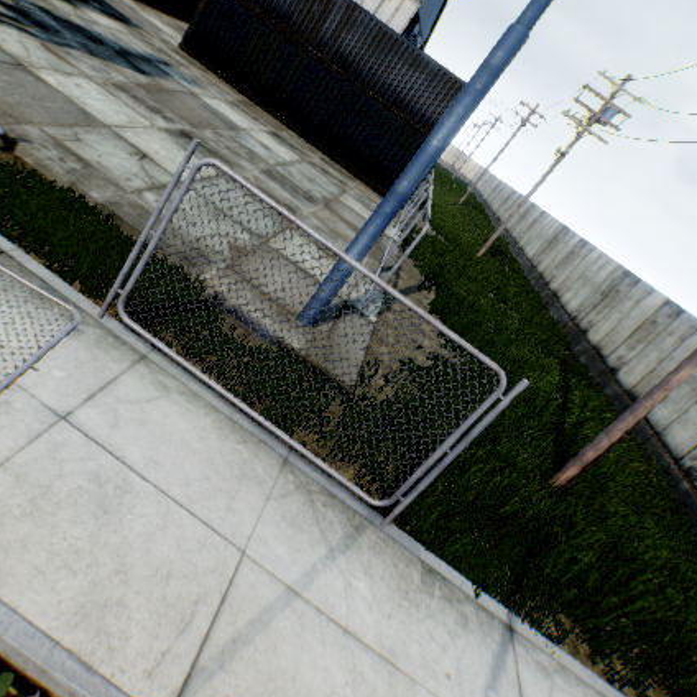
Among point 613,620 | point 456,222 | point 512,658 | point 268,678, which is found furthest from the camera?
point 456,222

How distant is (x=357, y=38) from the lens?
75.6 ft

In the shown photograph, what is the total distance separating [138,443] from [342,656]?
239 centimetres

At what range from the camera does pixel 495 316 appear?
52.4ft

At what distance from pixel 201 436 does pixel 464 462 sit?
176 inches

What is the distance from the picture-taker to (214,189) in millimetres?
10702

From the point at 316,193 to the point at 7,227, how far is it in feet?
37.6

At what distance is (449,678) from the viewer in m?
4.95

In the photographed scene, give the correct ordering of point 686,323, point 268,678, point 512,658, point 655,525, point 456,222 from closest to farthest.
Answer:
point 268,678
point 512,658
point 655,525
point 686,323
point 456,222

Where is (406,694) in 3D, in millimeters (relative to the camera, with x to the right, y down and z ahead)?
(443, 2712, 4537)

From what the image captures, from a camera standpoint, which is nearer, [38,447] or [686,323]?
[38,447]

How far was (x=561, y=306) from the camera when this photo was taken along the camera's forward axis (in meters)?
25.0

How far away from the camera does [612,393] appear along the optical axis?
17.4 meters

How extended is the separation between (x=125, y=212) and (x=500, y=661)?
7258mm

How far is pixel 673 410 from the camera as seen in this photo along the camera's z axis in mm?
14770

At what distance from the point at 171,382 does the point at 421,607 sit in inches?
130

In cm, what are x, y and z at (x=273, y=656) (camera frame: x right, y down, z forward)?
(-55, 219, 402)

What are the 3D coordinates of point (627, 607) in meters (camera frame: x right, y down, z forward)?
(3.55, 3.27, 7.43)

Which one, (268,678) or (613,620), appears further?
(613,620)

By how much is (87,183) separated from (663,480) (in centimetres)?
1371

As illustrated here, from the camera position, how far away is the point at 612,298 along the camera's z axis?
21.3m

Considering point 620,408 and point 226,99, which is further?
point 226,99

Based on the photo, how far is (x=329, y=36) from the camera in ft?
76.0
